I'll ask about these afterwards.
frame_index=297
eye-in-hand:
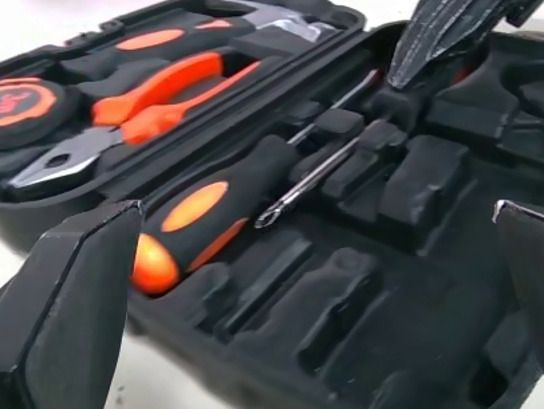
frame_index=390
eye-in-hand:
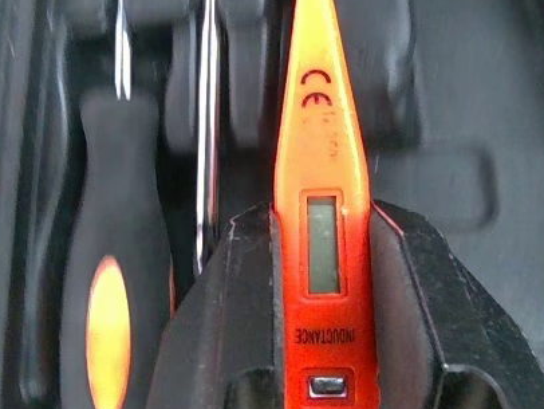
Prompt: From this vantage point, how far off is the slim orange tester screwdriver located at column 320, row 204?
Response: I'd say 9.0 cm.

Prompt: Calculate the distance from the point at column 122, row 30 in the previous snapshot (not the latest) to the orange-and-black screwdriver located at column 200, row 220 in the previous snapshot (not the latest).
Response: roughly 17.9 cm

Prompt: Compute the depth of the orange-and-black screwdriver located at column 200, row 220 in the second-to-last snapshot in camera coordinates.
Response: Roughly 17.9 cm.

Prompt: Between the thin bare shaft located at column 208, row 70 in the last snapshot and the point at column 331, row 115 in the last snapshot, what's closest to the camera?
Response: I'd say the point at column 331, row 115 in the last snapshot.

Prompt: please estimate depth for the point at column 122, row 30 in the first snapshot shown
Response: Approximately 30.8 cm.

